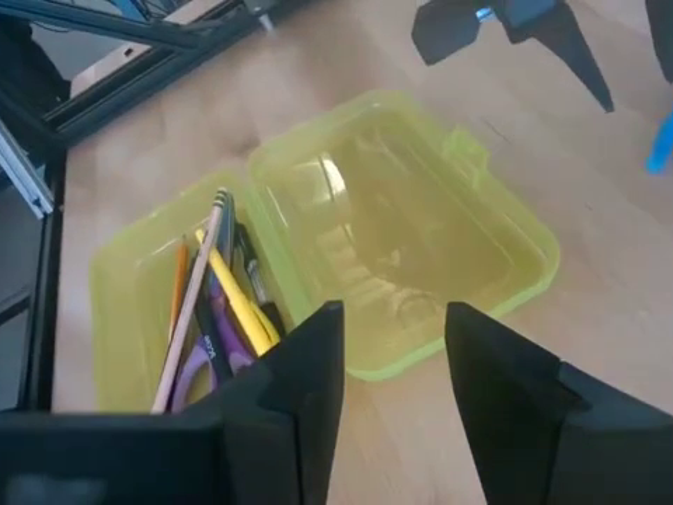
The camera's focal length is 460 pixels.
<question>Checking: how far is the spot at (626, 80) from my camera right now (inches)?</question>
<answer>11.8 in</answer>
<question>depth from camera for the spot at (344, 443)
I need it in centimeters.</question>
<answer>24.7 cm</answer>
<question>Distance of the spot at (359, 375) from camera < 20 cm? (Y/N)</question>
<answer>N</answer>
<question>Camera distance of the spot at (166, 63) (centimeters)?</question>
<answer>57.6 cm</answer>
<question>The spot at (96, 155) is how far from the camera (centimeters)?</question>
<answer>55.7 cm</answer>
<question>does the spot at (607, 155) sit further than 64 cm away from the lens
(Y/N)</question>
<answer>N</answer>
